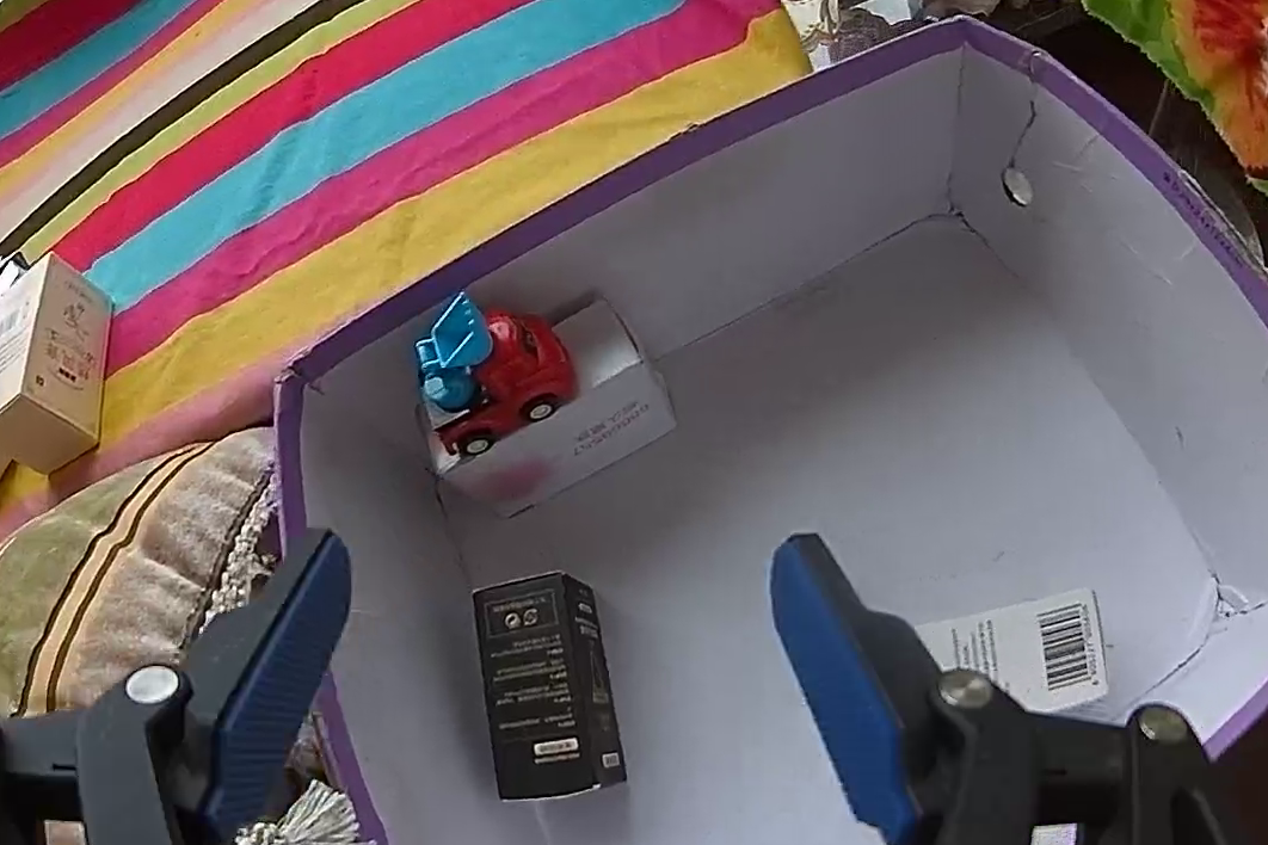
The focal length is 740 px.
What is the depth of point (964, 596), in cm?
23.5
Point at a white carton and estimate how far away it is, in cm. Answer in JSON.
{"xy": [621, 406], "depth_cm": 27.4}
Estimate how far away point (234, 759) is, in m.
0.065
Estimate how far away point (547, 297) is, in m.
0.274
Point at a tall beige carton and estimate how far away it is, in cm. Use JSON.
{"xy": [37, 401], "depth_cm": 26.9}
